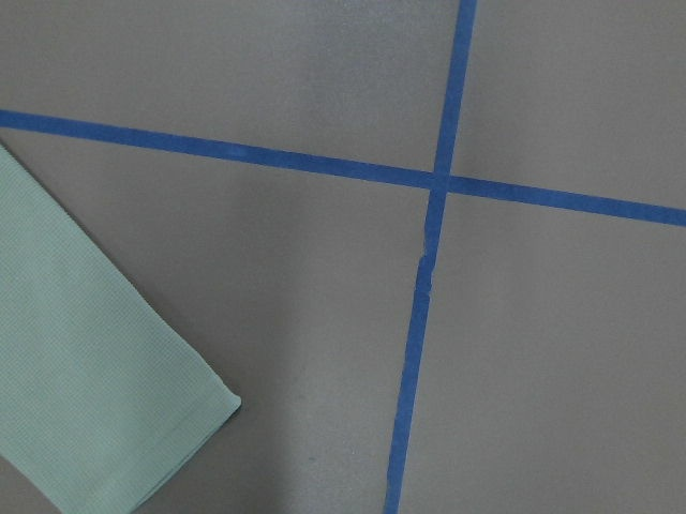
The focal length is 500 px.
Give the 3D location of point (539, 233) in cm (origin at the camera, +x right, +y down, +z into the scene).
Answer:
(11.6, -1.3, 29.5)

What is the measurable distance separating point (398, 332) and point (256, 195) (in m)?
0.12

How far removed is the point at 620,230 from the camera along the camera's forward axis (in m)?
0.30

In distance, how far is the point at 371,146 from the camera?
0.29 m

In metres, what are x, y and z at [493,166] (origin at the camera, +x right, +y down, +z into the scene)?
(0.088, -0.053, 0.293)

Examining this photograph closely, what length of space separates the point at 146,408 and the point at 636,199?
1.037ft

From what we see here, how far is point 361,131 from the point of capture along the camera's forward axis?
0.954 feet

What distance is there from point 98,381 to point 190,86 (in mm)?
182

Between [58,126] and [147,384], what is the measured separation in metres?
0.16

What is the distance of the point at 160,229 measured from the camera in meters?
0.29

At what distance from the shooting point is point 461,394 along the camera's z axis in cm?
29.8

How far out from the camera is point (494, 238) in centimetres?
29.5

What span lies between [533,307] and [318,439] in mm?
151

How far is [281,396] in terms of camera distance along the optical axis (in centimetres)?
29.6

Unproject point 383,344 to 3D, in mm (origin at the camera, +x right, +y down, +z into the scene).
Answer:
(23, 53, 296)

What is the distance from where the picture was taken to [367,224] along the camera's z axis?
0.961ft

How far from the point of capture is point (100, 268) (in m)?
0.29

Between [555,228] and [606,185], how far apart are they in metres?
0.04
